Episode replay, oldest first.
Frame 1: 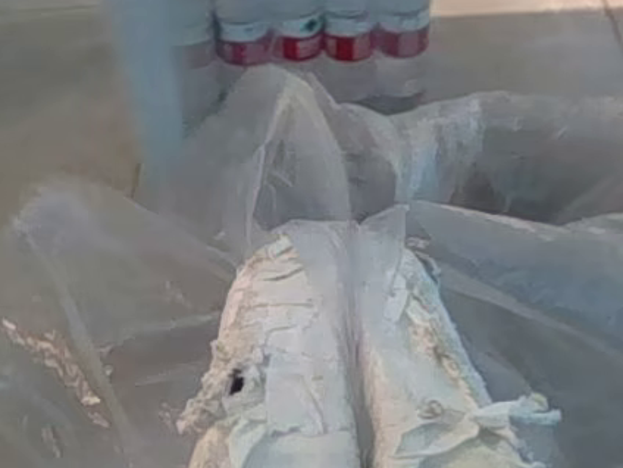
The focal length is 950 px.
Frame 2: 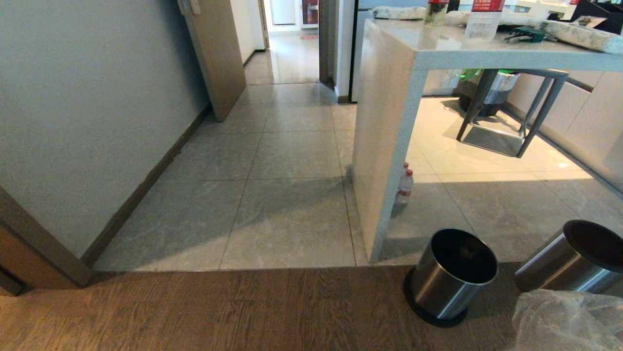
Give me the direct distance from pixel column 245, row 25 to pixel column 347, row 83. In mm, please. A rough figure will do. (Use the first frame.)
Around 145 millimetres.
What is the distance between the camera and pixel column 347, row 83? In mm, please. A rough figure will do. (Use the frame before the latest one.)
Around 1188 millimetres.
